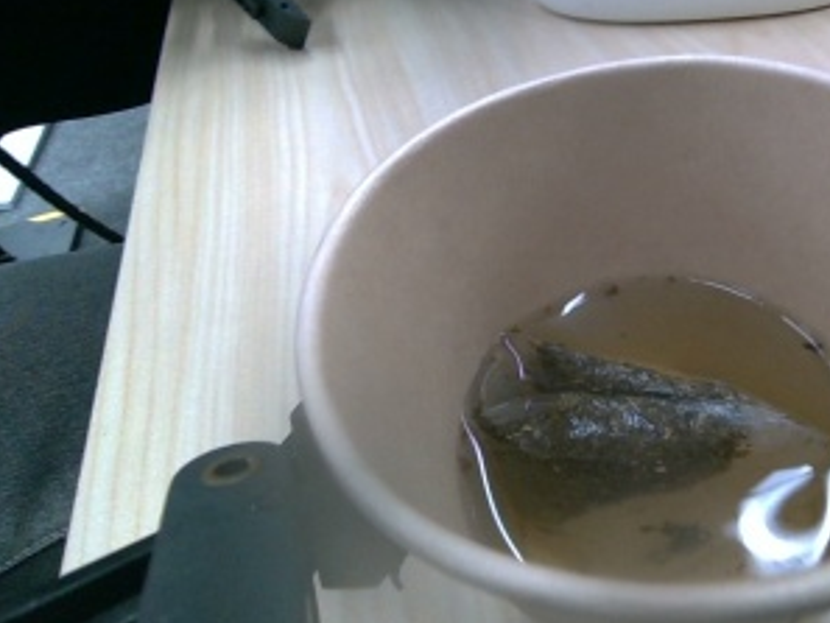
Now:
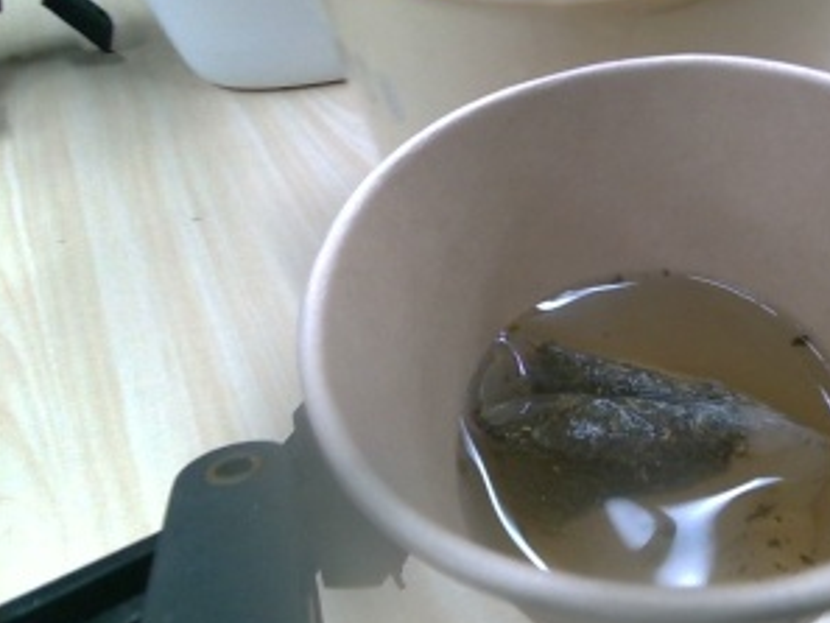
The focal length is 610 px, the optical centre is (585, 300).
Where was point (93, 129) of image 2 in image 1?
[425, 50]
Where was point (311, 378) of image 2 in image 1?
on the gripper
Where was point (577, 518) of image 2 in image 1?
moved
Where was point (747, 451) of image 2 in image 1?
moved
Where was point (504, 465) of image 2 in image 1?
moved
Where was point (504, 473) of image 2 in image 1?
moved
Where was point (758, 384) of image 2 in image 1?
moved
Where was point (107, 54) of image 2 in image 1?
out of view
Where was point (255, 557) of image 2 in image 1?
on the gripper
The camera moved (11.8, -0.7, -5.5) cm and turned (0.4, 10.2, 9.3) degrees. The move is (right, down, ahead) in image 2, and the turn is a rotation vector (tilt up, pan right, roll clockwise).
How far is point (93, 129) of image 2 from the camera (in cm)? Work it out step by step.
Match in image 1: (425, 50)
Lens distortion: small
Corrected for the turn = (425, 50) rotated by (-0.4, -10.2, -9.3) degrees = (261, 77)
Shift in x = 261 − 93 = 168 px
Pixels from centre = 261 − 585 = -324 px
Depth = (focal length × move right − pixels from centre × move ahead) ÷ shift = (610 × 11.8 − (-324) × (-5.5)) ÷ 168 = (7198 − 1782) ÷ 168 = 5416 ÷ 168 = 32.2 cm
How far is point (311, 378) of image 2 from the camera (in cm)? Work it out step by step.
Match in image 1: it moves with the camera, so can't triangulate
Depth by eye ≈ 6.5 cm
